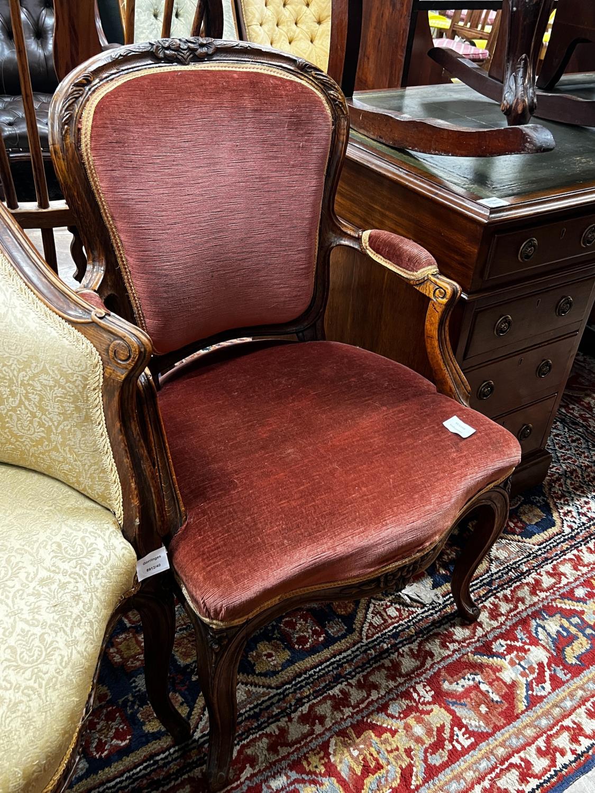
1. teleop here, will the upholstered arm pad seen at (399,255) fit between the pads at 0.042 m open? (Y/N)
N
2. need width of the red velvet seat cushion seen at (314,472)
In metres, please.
0.51 m
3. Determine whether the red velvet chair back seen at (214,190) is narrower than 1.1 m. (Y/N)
Y
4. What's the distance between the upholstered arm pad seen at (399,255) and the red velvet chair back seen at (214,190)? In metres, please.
0.34 m
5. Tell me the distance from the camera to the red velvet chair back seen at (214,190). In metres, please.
1.64 m
